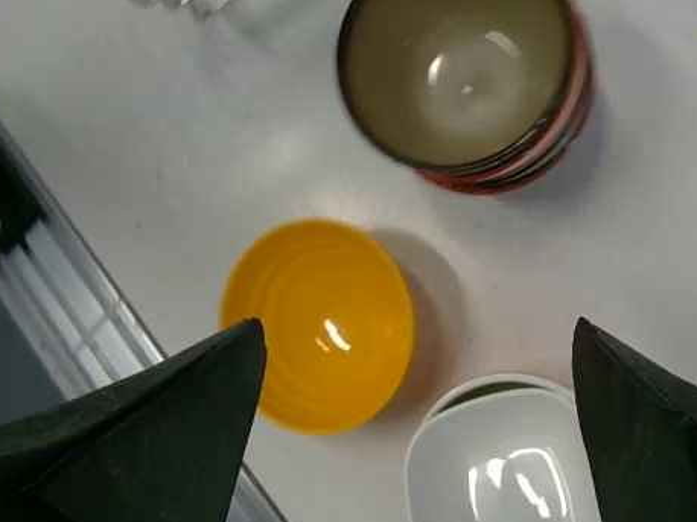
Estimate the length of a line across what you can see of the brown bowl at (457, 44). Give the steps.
Physical size ≈ 11.2 cm
Edges: (339, 34), (571, 71)
Apparent size = √((571 − 339)² + (71 − 34)²) = 235 px
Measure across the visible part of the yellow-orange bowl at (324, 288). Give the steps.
Physical size ≈ 12.5 cm
Edges: (278, 229), (367, 421)
Apparent size = √((367 − 278)² + (421 − 229)²) = 212 px
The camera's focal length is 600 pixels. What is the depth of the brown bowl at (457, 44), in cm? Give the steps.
Distance from the camera = focal length × physical size / apparent size = 600 × 11.2 / 235 = 28.6 cm
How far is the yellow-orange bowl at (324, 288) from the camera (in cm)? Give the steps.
Distance from the camera = focal length × physical size / apparent size = 600 × 12.5 / 212 = 35.4 cm
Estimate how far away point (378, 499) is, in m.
0.389
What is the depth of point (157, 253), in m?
0.441
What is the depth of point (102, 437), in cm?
7.9
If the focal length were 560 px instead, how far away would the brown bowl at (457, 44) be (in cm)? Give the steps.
Distance from the camera = focal length × physical size / apparent size = 560 × 11.2 / 235 = 26.7 cm
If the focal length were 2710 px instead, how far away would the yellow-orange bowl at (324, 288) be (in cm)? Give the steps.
Distance from the camera = focal length × physical size / apparent size = 2710 × 12.5 / 212 = 159.8 cm
